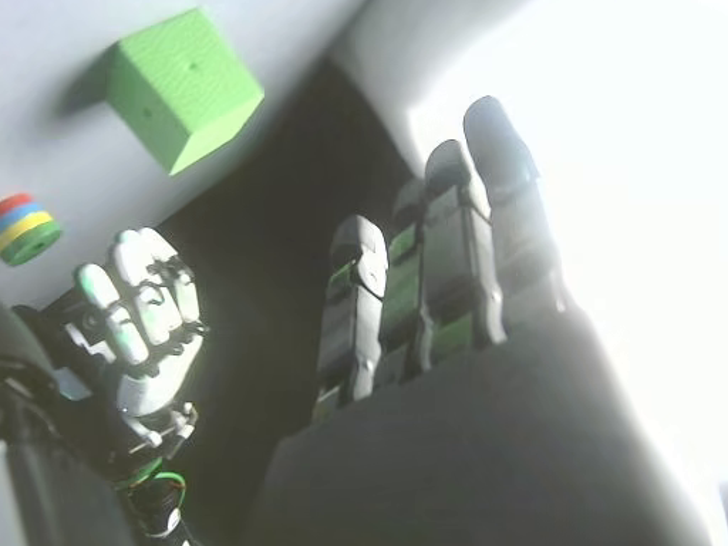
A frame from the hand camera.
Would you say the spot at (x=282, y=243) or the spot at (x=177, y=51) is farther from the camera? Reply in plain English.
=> The more distant is the spot at (x=282, y=243).
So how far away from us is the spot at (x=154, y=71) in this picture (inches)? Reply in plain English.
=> 11.0 inches.
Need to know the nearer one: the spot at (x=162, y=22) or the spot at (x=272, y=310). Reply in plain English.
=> That's the spot at (x=162, y=22).
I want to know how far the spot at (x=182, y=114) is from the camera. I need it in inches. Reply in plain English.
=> Depth: 11.1 inches.
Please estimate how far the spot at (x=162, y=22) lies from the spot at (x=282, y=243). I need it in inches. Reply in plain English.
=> About 22.9 inches apart.
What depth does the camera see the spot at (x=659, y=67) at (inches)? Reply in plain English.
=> The depth is 15.4 inches.
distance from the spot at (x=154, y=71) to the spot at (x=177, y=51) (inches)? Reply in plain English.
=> Straight line: 0.8 inches.
